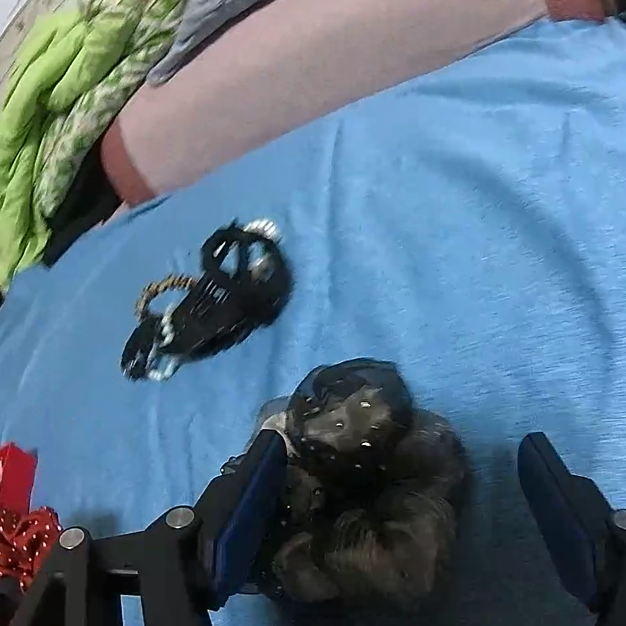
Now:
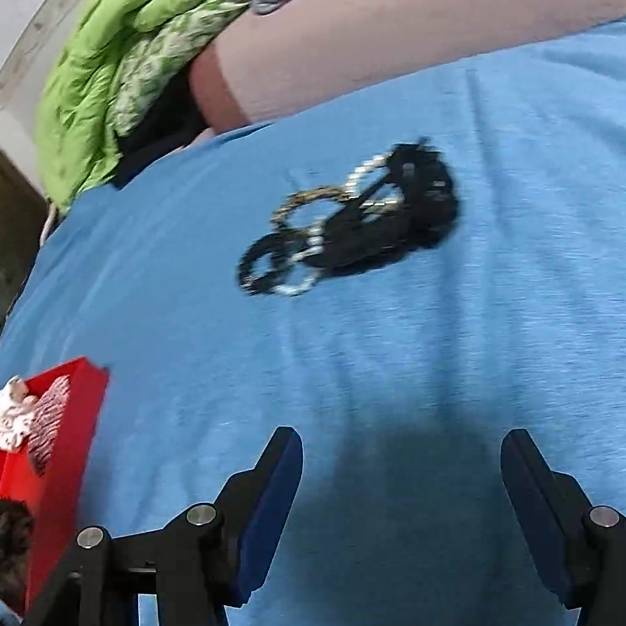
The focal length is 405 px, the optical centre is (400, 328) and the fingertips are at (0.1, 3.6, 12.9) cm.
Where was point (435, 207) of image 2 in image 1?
[261, 286]
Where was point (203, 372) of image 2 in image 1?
[97, 456]
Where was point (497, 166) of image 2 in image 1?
[338, 227]
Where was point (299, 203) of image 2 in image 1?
[153, 294]
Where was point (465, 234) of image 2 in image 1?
[293, 309]
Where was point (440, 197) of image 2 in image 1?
[264, 275]
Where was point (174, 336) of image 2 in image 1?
[78, 421]
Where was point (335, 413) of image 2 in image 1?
[183, 494]
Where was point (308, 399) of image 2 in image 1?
[166, 481]
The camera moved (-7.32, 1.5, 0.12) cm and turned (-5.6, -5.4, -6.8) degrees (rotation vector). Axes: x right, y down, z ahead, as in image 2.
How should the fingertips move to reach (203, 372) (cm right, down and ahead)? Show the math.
Match in image 1: (97, 456)
Lens distortion: too large to triangulate
Depth ≈ 24.8 cm
Right of the camera ≈ -13.3 cm
Down from the camera ≈ 3.0 cm
Offset = (right, down, depth) − fingertips = (-13.3, 3.0, 24.8) − (0.1, 3.6, 12.9) = (-13.4, -0.6, 11.9) cm
Would the fingertips close on that exact spot? no
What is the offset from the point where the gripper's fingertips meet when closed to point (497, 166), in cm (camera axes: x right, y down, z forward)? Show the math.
Match in image 1: (338, 227)
Lens distortion: too large to triangulate
Depth ≈ 25.7 cm
Right of the camera ≈ 6.7 cm
Down from the camera ≈ -11.2 cm
Offset = (right, down, depth) − fingertips = (6.7, -11.2, 25.7) − (0.1, 3.6, 12.9) = (6.6, -14.8, 12.8) cm
Would the fingertips close on that exact spot? no
